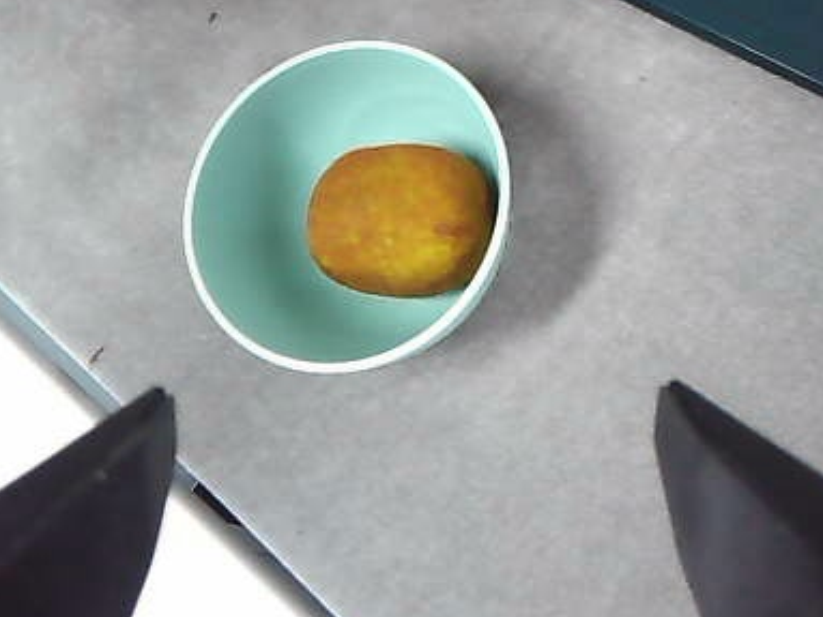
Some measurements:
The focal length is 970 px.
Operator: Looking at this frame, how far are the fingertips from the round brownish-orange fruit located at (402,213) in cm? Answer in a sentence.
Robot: The distance separating the round brownish-orange fruit located at (402,213) from the fingertips is 21.2 cm.
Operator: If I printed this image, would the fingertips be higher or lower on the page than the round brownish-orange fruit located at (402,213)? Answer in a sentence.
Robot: In the image, the fingertips appear lower than the round brownish-orange fruit located at (402,213).
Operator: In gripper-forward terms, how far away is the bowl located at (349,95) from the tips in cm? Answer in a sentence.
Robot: In the pointing direction, the distance still to close between the jaws and the bowl located at (349,95) is 25.9 cm.
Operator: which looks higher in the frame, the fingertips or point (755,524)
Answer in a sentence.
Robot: In the frame, the fingertips appear higher than point (755,524).
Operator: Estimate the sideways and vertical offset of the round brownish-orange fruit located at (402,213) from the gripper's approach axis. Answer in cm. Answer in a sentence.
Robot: Aligning the claw with the round brownish-orange fruit located at (402,213) in the gripper's frame takes 0.4 cm left and 5.8 cm down.
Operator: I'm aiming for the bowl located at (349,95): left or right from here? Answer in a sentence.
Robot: Measured against the claw, the bowl located at (349,95) lies left.
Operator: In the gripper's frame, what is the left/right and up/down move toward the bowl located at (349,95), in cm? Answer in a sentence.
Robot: In the gripper's frame, pointing the fingers straight at the bowl located at (349,95) calls for a shift of 2.5 cm left and 3.2 cm down.
